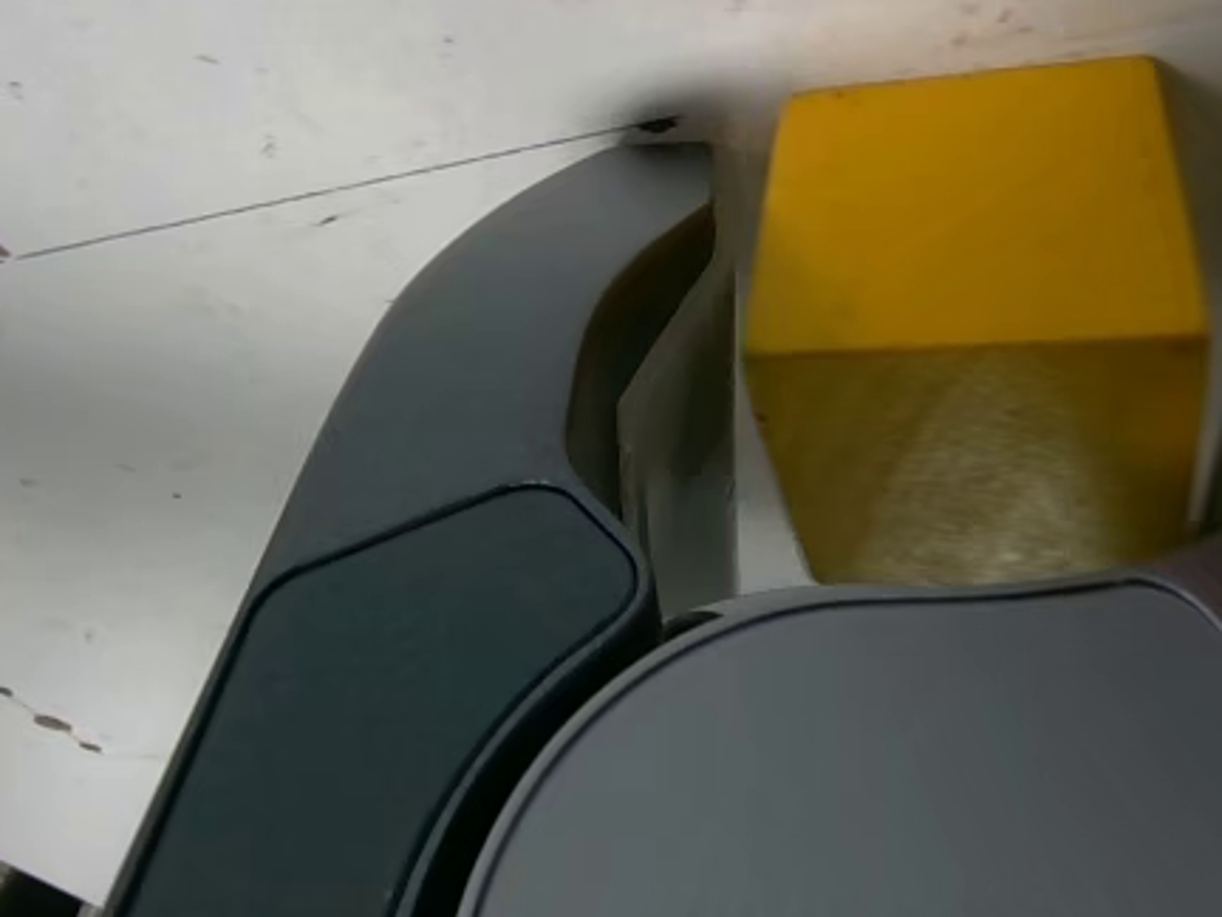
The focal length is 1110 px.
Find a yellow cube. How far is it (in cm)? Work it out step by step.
Location: (980, 329)
Endpoints: (748, 354), (1203, 304)
Size in pixels = √((1203 - 748)² + (354 - 304)²) = 458 px
True size ≈ 3.9 cm
Depth = focal length × true size / size in pixels = 1110 × 3.9 / 458 = 9.5 cm
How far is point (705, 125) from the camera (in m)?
0.130
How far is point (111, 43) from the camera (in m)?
0.134
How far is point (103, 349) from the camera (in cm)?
18.2
